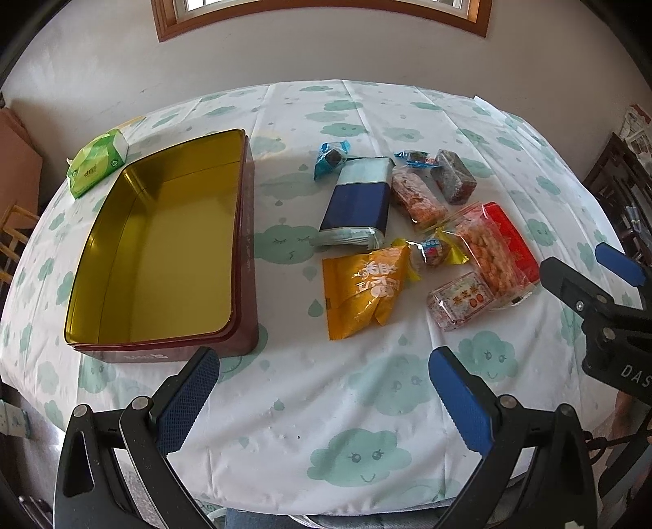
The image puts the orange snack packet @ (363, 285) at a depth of 17.0 cm.
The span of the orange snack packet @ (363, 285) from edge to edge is 5.8 cm.
